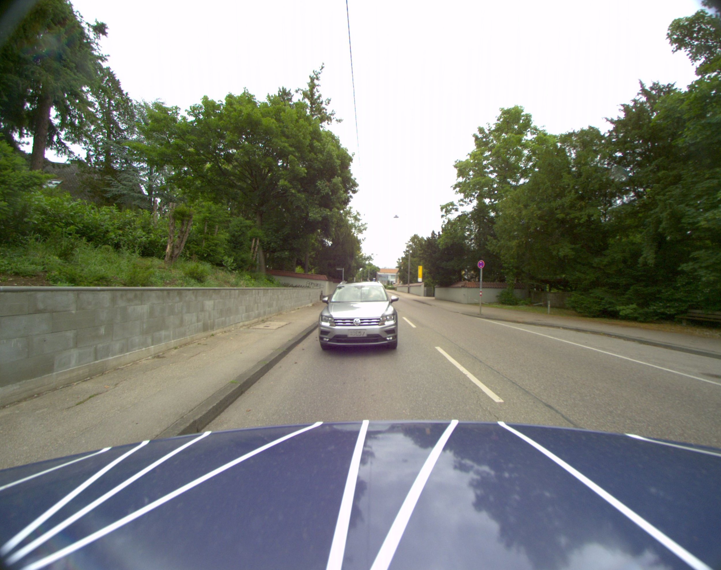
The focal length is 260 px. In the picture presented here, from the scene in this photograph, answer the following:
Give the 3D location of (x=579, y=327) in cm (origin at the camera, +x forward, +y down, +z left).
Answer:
(1064, 176, -904)

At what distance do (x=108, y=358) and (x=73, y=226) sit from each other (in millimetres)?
5486

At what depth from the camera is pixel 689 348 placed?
7136mm

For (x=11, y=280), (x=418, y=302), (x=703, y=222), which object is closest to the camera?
(x=11, y=280)

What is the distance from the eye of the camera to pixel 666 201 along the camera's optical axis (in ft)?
28.4

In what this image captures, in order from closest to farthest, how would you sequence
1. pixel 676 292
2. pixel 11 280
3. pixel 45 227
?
1. pixel 11 280
2. pixel 45 227
3. pixel 676 292

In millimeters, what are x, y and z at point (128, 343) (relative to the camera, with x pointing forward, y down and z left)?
(4393, 952, 3797)

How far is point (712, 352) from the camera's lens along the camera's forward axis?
671 centimetres

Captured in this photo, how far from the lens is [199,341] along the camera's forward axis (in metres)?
6.23

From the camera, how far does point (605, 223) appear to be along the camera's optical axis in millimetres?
12070

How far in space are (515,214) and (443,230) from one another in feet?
46.9

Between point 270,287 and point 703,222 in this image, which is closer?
point 703,222

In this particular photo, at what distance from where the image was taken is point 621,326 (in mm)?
10787

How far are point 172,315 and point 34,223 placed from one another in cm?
347

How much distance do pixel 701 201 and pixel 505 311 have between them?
987 cm

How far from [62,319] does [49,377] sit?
0.71m

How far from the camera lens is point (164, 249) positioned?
8841mm

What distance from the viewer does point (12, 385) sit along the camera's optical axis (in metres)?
2.98

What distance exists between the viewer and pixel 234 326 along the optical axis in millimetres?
7857

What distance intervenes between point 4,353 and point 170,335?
2423 millimetres

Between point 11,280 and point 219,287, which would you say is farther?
point 219,287

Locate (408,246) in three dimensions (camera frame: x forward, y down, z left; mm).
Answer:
(62994, -9250, -11511)

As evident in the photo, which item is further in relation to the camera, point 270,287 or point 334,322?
point 270,287
